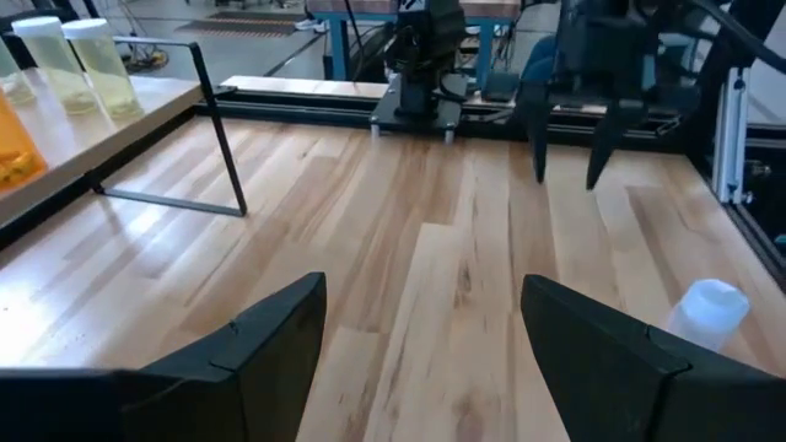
Question: Test item: indicate whether the bottle at 711,311 is located left or right of the gripper.
(A) right (B) left
Answer: (A) right

Question: by how far is the bottle at 711,311 above or below the gripper axis in the wrist cam image
(A) 8.4 centimeters up (B) 8.4 centimeters down
Answer: (B) 8.4 centimeters down

Question: How far away does the bottle at 711,311 sit from the point where this was shot?
(A) 72.2 centimeters (B) 42.9 centimeters (C) 25.5 centimeters
Answer: (C) 25.5 centimeters

